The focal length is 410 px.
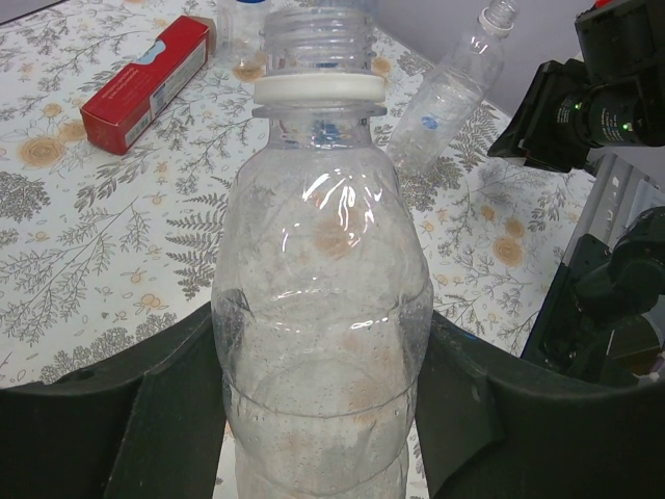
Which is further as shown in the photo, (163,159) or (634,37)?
(163,159)

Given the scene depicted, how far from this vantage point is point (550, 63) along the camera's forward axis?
41.5 centimetres

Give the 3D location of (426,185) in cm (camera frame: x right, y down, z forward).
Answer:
(12.9, -8.6, 51.5)

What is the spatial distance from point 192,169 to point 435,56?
1.529ft

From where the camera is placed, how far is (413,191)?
50.4 cm

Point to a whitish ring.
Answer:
(318, 90)

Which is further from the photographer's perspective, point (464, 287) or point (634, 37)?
point (464, 287)

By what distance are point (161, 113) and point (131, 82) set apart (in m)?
0.054

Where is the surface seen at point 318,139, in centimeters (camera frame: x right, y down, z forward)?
(-0.1, -2.5, 9.1)

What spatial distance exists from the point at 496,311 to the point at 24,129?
540 millimetres

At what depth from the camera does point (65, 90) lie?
45.5cm

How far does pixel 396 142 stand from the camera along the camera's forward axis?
50.2 cm

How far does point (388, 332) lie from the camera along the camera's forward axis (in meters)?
0.092

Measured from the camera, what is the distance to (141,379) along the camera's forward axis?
7.3 centimetres

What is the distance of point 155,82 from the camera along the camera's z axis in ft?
1.410

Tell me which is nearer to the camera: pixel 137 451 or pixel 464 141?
pixel 137 451

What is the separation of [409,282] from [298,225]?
3.0 centimetres

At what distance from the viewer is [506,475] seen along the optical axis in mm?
66
